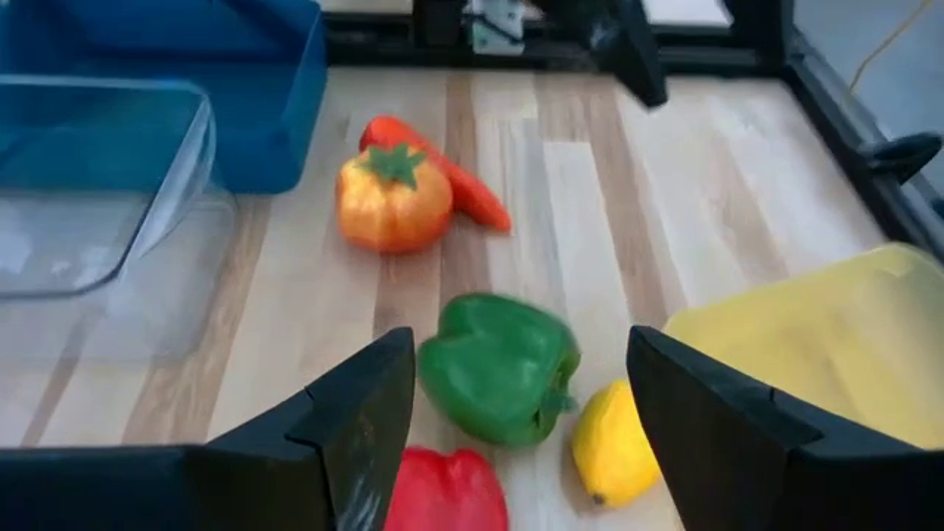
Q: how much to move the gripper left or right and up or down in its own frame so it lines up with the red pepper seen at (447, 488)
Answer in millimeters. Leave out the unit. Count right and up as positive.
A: [-24, -102]
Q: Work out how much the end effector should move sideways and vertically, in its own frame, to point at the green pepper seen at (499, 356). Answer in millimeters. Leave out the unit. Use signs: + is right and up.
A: [-1, -67]
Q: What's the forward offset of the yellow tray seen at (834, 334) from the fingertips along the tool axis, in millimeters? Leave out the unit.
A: 197
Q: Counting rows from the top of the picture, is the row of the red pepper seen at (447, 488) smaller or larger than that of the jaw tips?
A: larger
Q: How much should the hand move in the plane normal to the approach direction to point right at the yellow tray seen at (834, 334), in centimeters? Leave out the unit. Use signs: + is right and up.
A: [23.5, -10.2]
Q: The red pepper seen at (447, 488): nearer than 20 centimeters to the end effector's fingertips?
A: yes
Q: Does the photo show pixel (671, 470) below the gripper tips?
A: yes
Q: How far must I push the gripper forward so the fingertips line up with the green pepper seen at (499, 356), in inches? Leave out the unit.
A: 4.3
